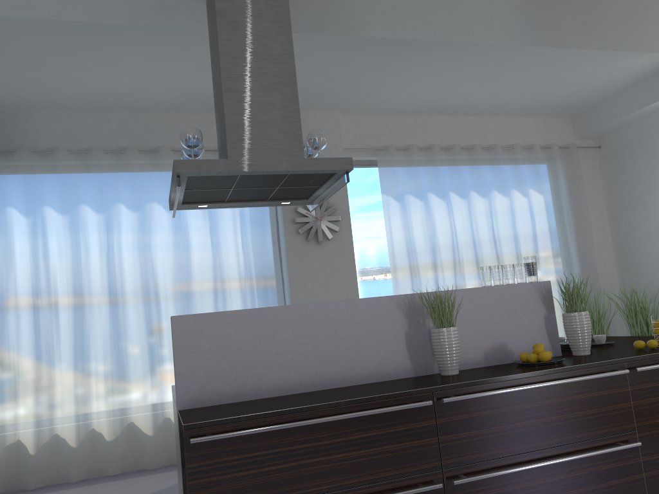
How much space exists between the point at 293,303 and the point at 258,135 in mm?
3028

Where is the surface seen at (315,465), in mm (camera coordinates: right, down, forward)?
(-58, 911, 2380)

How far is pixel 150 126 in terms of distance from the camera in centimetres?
588

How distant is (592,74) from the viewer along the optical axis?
6.10m

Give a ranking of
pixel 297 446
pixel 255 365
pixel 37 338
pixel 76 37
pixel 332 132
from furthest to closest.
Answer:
pixel 332 132 → pixel 37 338 → pixel 76 37 → pixel 255 365 → pixel 297 446

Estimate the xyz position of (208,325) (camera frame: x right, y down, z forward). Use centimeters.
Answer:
(-59, 38, 280)

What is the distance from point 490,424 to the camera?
264 centimetres

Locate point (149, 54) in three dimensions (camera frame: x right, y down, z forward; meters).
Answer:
(-1.47, -1.57, 4.67)

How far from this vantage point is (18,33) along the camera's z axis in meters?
4.16

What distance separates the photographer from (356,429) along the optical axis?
245cm

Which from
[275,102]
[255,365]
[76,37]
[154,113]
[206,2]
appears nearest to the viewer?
[255,365]

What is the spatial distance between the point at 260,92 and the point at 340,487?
6.70 ft

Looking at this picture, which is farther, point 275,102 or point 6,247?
point 6,247

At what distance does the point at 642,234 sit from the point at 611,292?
80cm

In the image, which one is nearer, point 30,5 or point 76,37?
point 30,5

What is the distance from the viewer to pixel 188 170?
2.95 m

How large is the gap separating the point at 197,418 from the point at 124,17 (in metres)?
2.56

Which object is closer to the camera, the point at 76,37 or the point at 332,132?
the point at 76,37

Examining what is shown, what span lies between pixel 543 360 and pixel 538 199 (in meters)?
4.49

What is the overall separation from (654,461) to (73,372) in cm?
461

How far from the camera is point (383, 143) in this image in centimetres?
664

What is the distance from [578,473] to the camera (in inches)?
108

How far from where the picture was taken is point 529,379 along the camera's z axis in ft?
8.99
